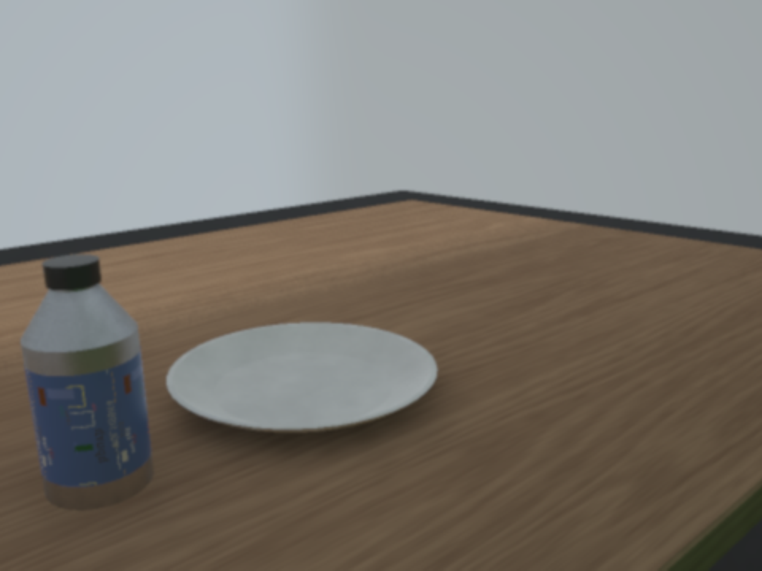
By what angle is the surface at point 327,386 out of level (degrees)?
0
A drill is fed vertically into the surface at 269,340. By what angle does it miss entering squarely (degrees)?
29
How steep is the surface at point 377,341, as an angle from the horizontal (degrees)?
31
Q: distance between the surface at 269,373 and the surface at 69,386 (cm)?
22
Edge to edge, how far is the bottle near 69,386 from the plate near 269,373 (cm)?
4
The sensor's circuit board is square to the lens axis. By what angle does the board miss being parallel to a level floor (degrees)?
74
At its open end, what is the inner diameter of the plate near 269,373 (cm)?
20
